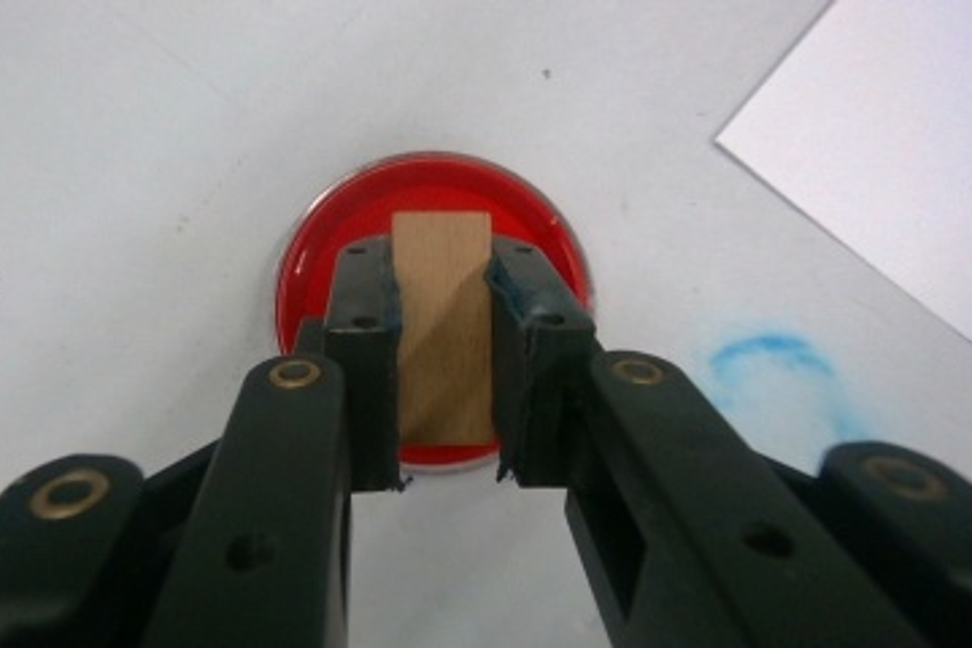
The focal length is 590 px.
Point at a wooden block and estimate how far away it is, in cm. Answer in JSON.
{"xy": [441, 238], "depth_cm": 10.2}
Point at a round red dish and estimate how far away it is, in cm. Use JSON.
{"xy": [419, 182], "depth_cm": 14.7}
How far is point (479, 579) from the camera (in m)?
0.149
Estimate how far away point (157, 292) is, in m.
0.161
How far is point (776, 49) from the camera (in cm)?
15.9
